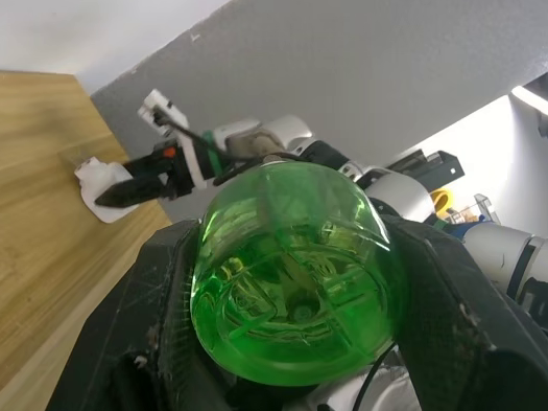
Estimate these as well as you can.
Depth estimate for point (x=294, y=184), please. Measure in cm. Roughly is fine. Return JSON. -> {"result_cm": 9}
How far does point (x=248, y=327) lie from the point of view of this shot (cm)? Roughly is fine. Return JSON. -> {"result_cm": 9}
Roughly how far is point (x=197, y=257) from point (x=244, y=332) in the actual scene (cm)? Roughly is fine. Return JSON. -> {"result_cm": 2}
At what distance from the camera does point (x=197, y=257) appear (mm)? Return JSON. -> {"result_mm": 86}
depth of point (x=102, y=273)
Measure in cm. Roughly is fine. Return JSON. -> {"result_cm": 42}
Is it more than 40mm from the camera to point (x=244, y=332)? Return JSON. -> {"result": true}
